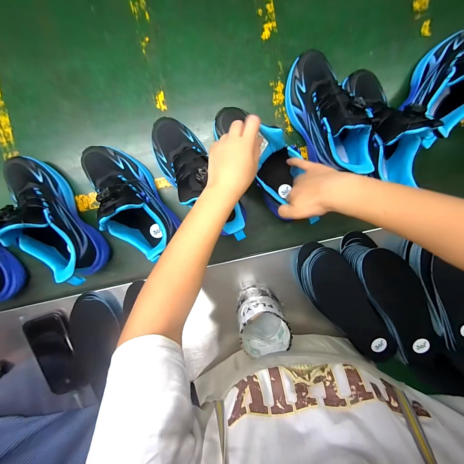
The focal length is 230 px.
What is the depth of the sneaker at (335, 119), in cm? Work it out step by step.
Edges: (305, 51), (367, 175)
Real size across the view ~ 24.5 cm
Size in pixels = sqrt((367 - 305)**2 + (175 - 51)**2) = 139 px
Distance = focal length * real size / size in pixels = 230 * 24.5 / 139 = 40.5 cm
